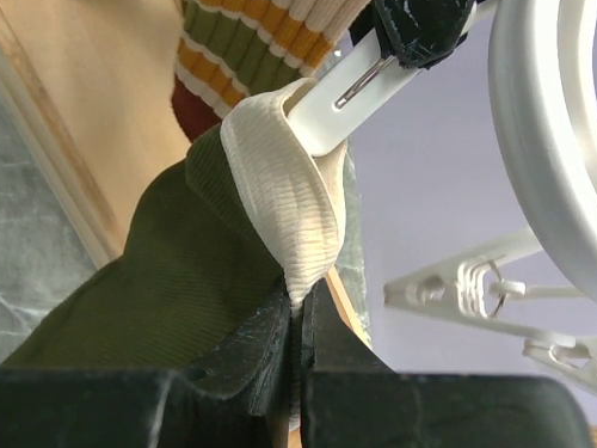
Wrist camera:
- From the camera's viewpoint, is point (577,212) closer in than the underwear at (176,267)? (Y/N)
- Y.
- Looking at this photo, what's the depth of point (17,224)? No need to be exact. Tell me briefly.
- Estimated at 398 mm.
- ok so point (589,122) and point (245,87), which one is further away from the camera in this shot
Tell me briefly.
- Point (245,87) is more distant.
- Estimate the camera's range to point (426,77). No need to be exact. Tell me briefly.
- Somewhere near 671 mm.
- Would you say point (262,111) or point (19,229) is farther from the camera? Tell me briefly.
- I'd go with point (19,229).
